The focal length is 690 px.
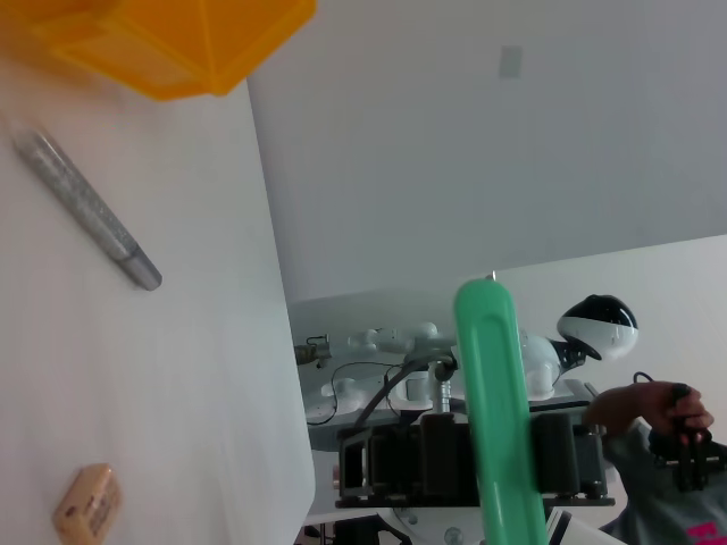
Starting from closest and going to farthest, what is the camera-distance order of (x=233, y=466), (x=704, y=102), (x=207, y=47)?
(x=207, y=47) < (x=233, y=466) < (x=704, y=102)

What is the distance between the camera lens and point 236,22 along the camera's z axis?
375 mm

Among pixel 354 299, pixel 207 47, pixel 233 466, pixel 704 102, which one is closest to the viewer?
pixel 207 47

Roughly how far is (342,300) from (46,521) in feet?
7.46

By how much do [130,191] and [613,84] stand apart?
0.49 meters

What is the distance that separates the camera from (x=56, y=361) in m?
0.29

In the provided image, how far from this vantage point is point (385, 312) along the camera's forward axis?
99.45 inches

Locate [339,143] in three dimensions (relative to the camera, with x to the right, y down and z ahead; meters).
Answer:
(-0.016, -0.136, 0.709)

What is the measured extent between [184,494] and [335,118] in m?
0.43

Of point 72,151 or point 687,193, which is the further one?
point 687,193

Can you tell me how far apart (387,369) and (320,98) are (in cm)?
122.5

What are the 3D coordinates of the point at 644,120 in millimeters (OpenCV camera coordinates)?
(281, -150, 677)

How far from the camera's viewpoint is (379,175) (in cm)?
70.9

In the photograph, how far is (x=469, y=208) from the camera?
2.312 feet

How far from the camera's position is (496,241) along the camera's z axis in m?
0.71

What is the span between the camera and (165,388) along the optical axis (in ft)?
1.29

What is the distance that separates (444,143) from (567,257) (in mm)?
169

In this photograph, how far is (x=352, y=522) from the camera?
2222 millimetres

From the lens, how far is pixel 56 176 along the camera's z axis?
303mm

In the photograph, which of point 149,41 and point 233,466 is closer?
point 149,41

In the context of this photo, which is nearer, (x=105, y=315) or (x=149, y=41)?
(x=149, y=41)

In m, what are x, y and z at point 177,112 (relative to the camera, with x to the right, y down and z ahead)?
(-0.125, -0.115, 0.489)

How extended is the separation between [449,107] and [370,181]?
4.21 inches
